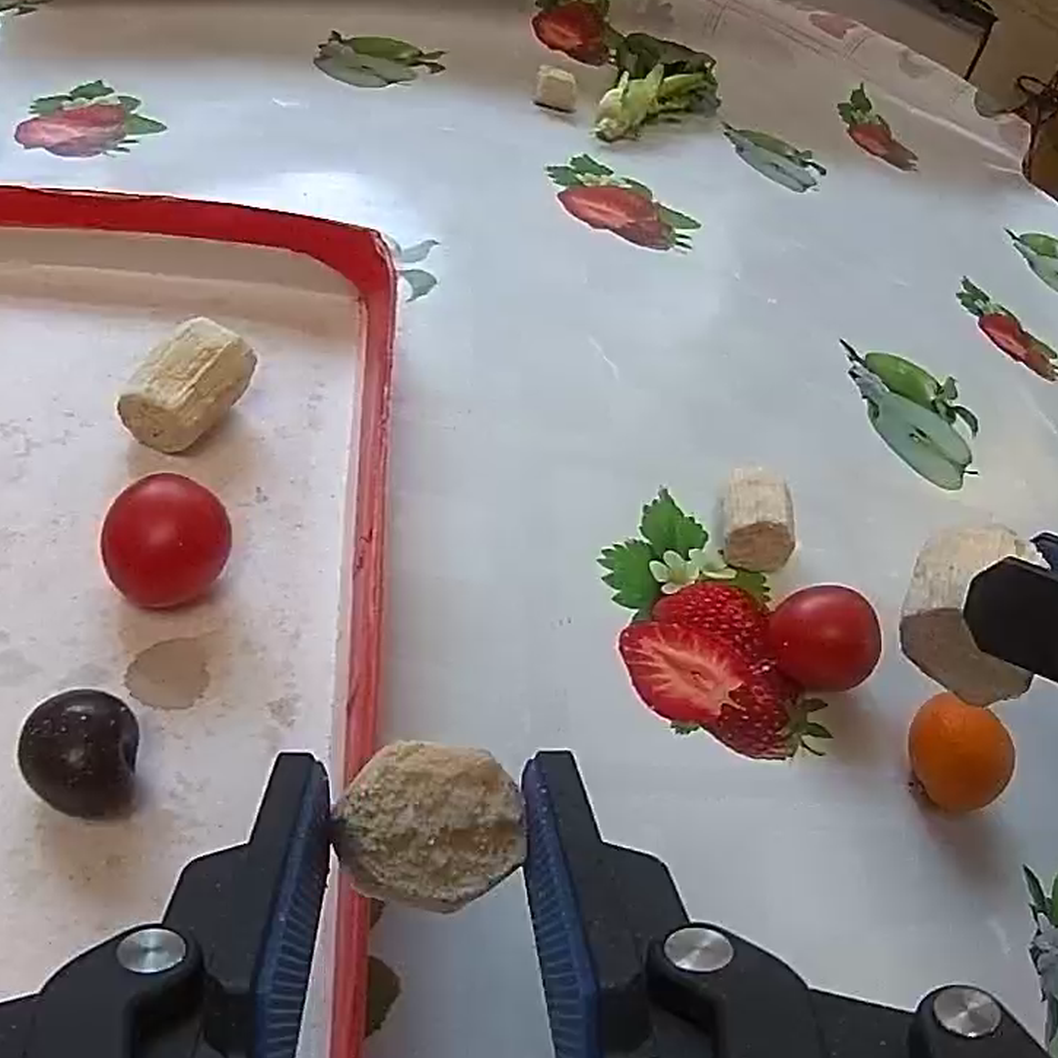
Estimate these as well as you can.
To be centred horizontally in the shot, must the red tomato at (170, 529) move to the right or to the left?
Right.
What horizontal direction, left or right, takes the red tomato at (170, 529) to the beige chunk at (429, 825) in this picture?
Right.
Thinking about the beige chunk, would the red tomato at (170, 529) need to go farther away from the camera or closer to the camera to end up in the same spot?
Closer.
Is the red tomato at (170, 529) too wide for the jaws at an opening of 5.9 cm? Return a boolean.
False
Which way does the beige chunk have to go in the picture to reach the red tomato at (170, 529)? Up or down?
Up.
